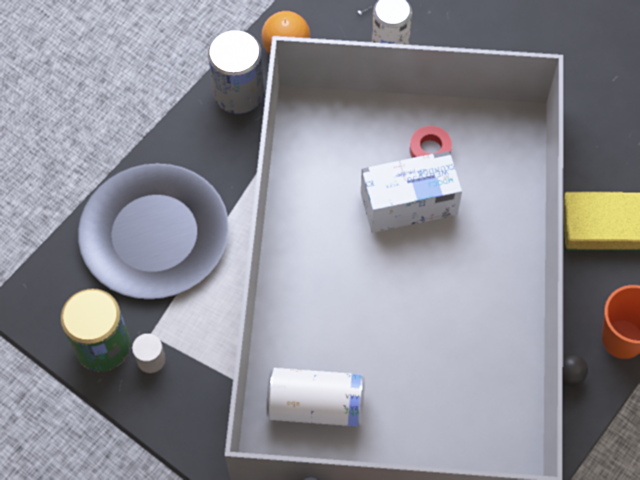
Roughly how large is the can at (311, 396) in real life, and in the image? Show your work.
True size ≈ 12.2 cm
Edges: (267, 393), (363, 400)
Size in the image = √((363 - 267)² + (400 - 393)²) = 96 px
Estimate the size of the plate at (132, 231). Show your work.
True size ≈ 20.5 cm
Edges: (78, 231), (227, 231)
Size in the image = 227 - 78 = 149 px
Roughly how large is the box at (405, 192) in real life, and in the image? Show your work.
True size ≈ 13.1 cm
Edges: (363, 201), (458, 181)
Size in the image = √((458 - 363)² + (201 - 181)²) = 97 px
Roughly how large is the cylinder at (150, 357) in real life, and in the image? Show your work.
True size ≈ 5.2 cm
Edges: (143, 335), (155, 371)
Size in the image = √((155 - 143)² + (371 - 335)²) = 38 px
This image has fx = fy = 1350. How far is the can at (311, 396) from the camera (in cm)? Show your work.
Distance = focal length × true size / size in the image = 1350 × 12.2 / 96 = 171.6 cm
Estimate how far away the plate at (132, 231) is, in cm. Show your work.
Distance = focal length × true size / size in the image = 1350 × 20.5 / 149 = 185.7 cm
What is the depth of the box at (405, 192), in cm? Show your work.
Distance = focal length × true size / size in the image = 1350 × 13.1 / 97 = 182.3 cm
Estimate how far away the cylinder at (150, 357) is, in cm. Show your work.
Distance = focal length × true size / size in the image = 1350 × 5.2 / 38 = 184.7 cm
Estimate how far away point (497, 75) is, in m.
1.90
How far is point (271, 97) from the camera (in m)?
1.85
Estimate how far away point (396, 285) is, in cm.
182.8
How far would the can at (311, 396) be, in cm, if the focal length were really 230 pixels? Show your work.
Distance = focal length × true size / size in the image = 230 × 12.2 / 96 = 29.2 cm
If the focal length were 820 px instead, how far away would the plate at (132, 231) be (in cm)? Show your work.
Distance = focal length × true size / size in the image = 820 × 20.5 / 149 = 112.8 cm
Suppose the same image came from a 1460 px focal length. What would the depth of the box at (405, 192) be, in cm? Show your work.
Distance = focal length × true size / size in the image = 1460 × 13.1 / 97 = 197.2 cm
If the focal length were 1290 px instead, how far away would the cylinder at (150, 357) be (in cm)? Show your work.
Distance = focal length × true size / size in the image = 1290 × 5.2 / 38 = 176.5 cm
